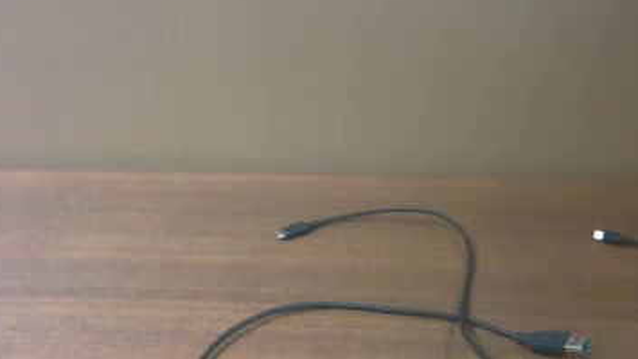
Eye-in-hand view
Prompt: What is the depth value of the point at 308,56?
Response: 24.0 inches.

Prompt: What is the distance between the camera and the point at 178,329?
Response: 16.3 inches.

Prompt: Where in the image do you see the plain wall, and how far from the camera (in inches)?
Response: 353,17, 23.2 inches

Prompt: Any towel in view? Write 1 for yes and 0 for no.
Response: 0

